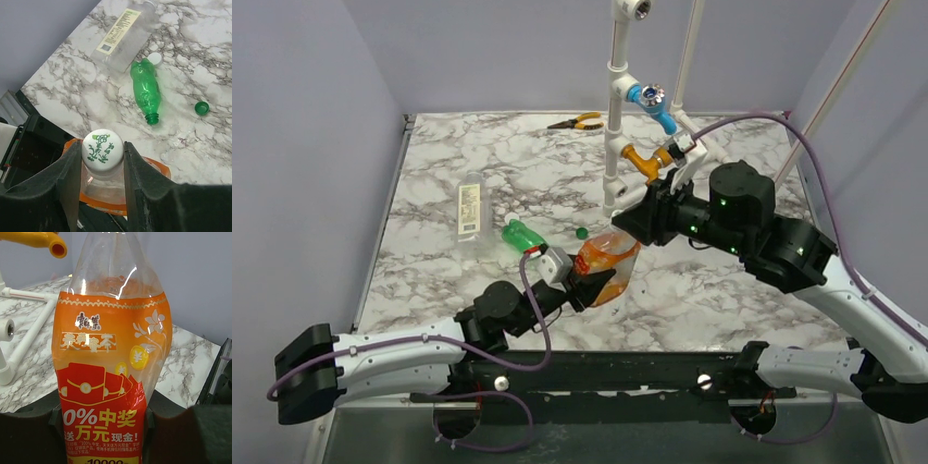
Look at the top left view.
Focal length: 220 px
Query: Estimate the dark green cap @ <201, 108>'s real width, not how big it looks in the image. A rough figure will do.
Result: 3 cm
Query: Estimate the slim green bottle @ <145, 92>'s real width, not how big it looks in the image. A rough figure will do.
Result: 6 cm
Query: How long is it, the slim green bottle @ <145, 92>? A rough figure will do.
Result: 16 cm
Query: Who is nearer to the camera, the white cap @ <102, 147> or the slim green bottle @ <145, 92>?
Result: the white cap
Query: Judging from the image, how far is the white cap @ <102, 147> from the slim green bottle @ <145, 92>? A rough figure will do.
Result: 37 cm
